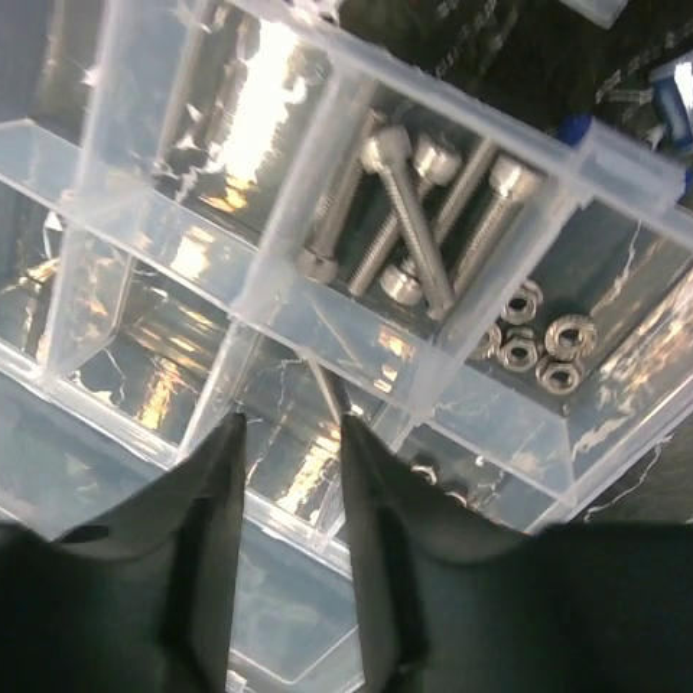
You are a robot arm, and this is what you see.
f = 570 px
**Question:** In the photo, do the fingertips sit to the right or to the left of the tiny silvery screw at (387, 147)?
**Answer:** left

**Question:** With the tiny silvery screw at (387, 147) as the fixed target, is the silvery nut at (571, 340) moved down or up in the image?
**Answer:** up

**Question:** Is the silvery nut at (571, 340) to the left of the robot's fingers?
**Answer:** no

**Question:** Would the fingertips stop short of the silvery nut at (571, 340) with the gripper advancing 3.8 cm?
**Answer:** no

